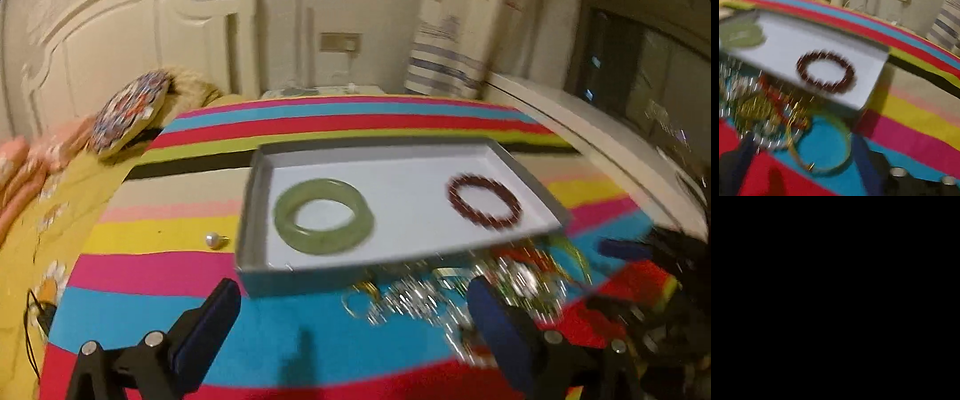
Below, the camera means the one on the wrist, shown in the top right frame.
Prompt: Looking at this photo, what's the depth of the point at (744,102), in inches?
Response: 6.0 inches

Prompt: Find the depth of the point at (905,67). (in inches)
Response: 12.6 inches

Prompt: Please give distance of the point at (818,139) from the point at (733,160). (in inches)
Response: 3.9 inches

Prompt: Relative to the camera, is the point at (730,135) farther off than the point at (733,160)? True or false?
Response: true

Prompt: Measure how much further back the point at (810,123) is relative to the point at (803,160). (in inches)
Response: 1.1 inches

Prompt: What is the distance between the camera and the point at (818,139), in inches?
Response: 6.6 inches

Prompt: In the actual world, the point at (803,160) is how far from the point at (730,135), in inches?
Response: 2.8 inches

